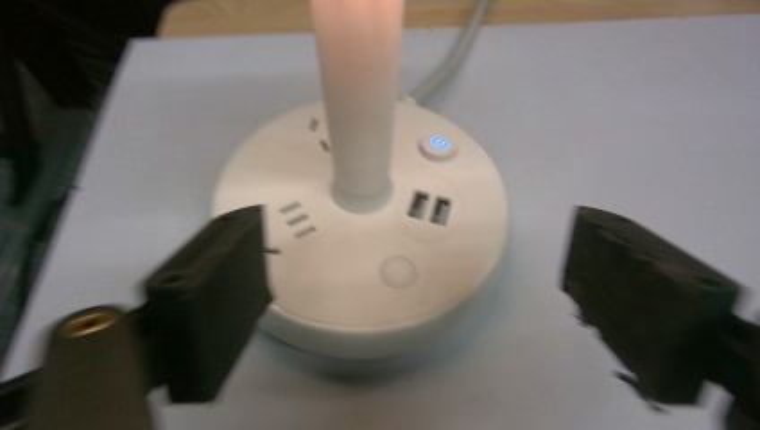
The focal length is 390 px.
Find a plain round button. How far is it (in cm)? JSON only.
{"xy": [398, 271], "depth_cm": 13.5}
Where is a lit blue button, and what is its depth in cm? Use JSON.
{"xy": [438, 144], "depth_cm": 16.8}
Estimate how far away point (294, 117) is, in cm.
17.9
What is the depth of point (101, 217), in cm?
18.1
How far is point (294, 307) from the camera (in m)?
0.129
